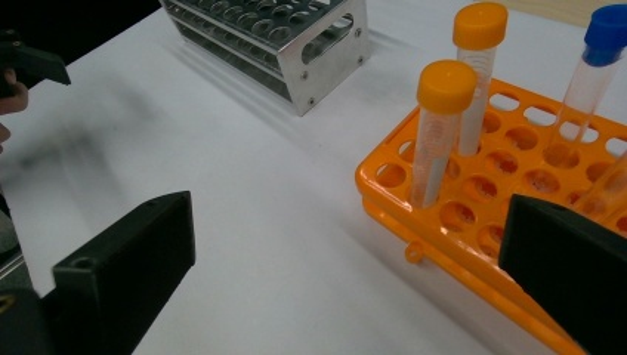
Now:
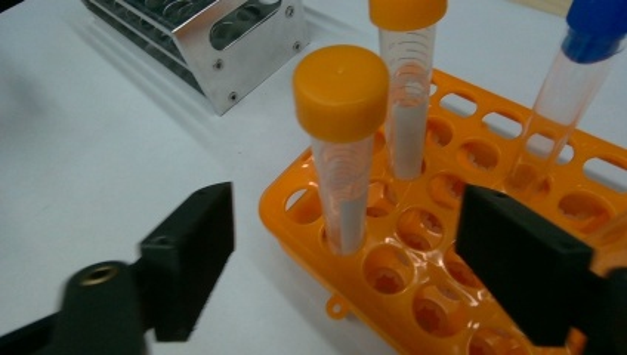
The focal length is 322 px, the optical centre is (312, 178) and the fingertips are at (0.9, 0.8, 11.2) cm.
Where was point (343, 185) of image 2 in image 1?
[437, 147]
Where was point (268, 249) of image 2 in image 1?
[351, 214]
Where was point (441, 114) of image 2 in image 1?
[492, 109]
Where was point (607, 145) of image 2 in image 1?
[621, 127]
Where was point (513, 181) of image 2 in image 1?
[550, 156]
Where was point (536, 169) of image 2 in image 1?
[567, 146]
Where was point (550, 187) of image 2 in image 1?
[579, 159]
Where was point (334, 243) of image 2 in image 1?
[417, 198]
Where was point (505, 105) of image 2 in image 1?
[541, 101]
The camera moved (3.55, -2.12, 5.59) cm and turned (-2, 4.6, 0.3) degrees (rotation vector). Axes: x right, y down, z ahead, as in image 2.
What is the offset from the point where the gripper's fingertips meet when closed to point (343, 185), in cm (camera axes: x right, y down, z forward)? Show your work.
Same point in image 1: (437, 147)
Lens distortion: small
With the camera's turn undone = (437, 147) rotated by (2, -4.6, -0.3) degrees = (408, 136)
Shift in x = 408 - 343 = 65 px
Pixels from centre = 408 - 312 = 96 px
Depth = (focal length · move right - pixels from centre · move ahead) / shift = (322 · 3.55 - 96 · 5.59) / 65 = (1143.1 - 536.64) / 65 = 606.46 / 65 = 9.3 cm
Right of the camera = (x - centre x) · depth / focal length = (343 - 312) · 9.3 / 322 = 0.9 cm
Down from the camera = (y - centre y) · depth / focal length = (185 - 178) · 9.3 / 322 = 0.2 cm
From the fingertips = (right, down, depth) - fingertips = (0.9, 0.2, 9.3) - (0.9, 0.8, 11.2) = (0.0, -0.6, -1.9) cm
Between the fingers? maybe
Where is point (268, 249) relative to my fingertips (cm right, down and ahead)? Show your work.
Same point in image 1: (351, 214)
Lens distortion: small
With the camera's turn undone = (351, 214) rotated by (2, -4.6, -0.3) degrees = (325, 202)
Shift in x = 325 - 268 = 57 px
Pixels from centre = 325 - 312 = 13 px
Depth = (focal length · move right - pixels from centre · move ahead) / shift = (322 · 3.55 - 13 · 5.59) / 57 = (1143.1 - 72.67) / 57 = 1070.43 / 57 = 18.8 cm
Right of the camera = (x - centre x) · depth / focal length = (268 - 312) · 18.8 / 322 = -2.6 cm
Down from the camera = (y - centre y) · depth / focal length = (249 - 178) · 18.8 / 322 = 4.1 cm
From the fingertips = (right, down, depth) - fingertips = (-2.6, 4.1, 18.8) - (0.9, 0.8, 11.2) = (-3.5, 3.3, 7.6) cm
Between the fingers? no
